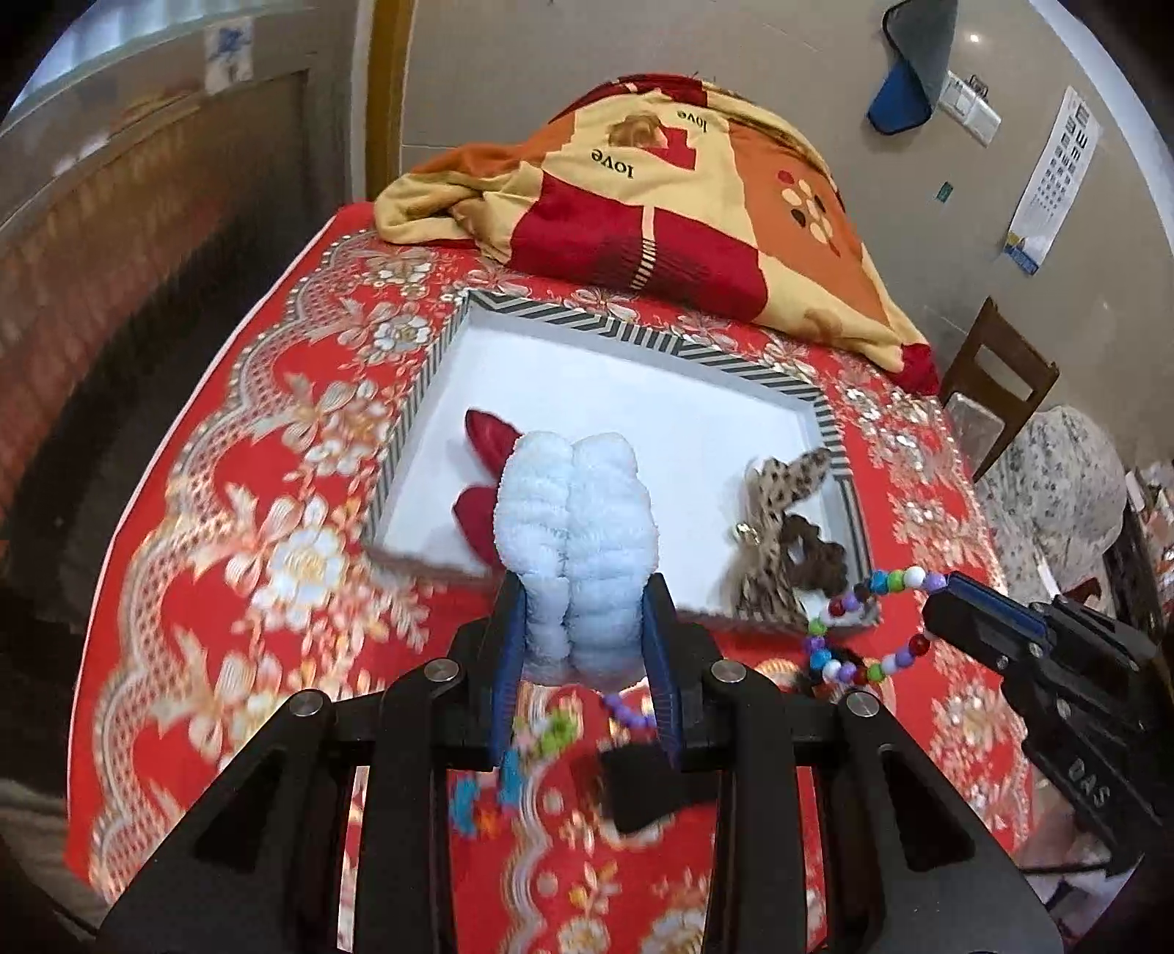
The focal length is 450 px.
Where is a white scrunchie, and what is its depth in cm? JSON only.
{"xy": [572, 518], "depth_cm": 12.1}
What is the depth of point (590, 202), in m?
0.429
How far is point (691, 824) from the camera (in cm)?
19.4
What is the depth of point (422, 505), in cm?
26.1
